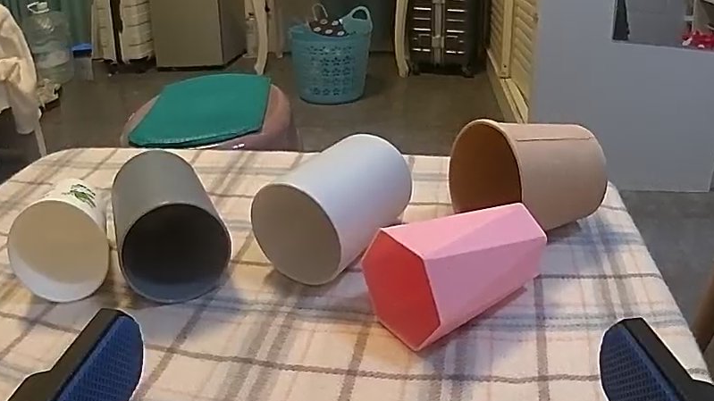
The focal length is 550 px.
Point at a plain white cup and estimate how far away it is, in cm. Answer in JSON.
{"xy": [331, 217], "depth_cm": 31.2}
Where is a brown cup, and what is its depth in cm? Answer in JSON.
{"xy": [528, 173], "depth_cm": 33.2}
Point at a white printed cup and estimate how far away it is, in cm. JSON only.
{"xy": [59, 240], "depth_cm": 30.5}
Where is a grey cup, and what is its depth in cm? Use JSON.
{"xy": [166, 227], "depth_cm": 35.1}
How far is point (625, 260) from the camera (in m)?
0.350
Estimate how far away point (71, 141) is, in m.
1.920
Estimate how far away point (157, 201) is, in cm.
30.3
